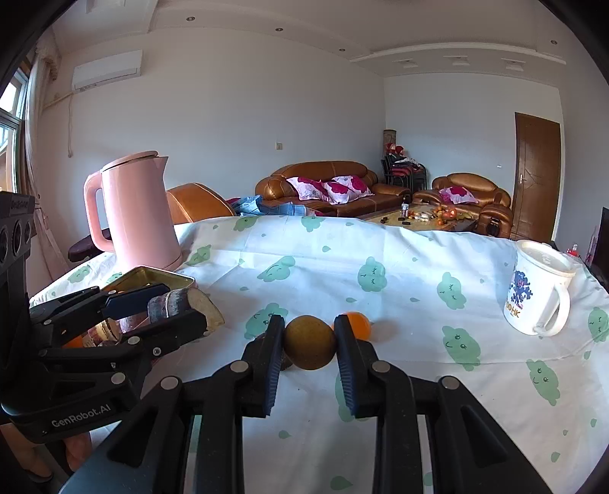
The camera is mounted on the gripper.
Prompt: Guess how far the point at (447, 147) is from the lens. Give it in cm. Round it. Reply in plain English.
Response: The range from the camera to the point at (447, 147) is 317 cm.

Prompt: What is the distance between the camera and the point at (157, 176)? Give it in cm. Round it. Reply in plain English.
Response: The distance between the lens and the point at (157, 176) is 33 cm.

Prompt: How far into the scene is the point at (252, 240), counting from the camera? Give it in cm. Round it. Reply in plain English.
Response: From the viewpoint of this photo, the point at (252, 240) is 42 cm away.

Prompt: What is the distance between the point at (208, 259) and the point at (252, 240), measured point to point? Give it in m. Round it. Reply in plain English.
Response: Taking depth into account, the point at (208, 259) and the point at (252, 240) are 0.10 m apart.

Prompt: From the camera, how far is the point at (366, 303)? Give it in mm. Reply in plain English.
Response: Looking through the camera, the point at (366, 303) is about 284 mm away.

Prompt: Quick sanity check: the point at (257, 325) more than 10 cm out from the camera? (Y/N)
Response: Y

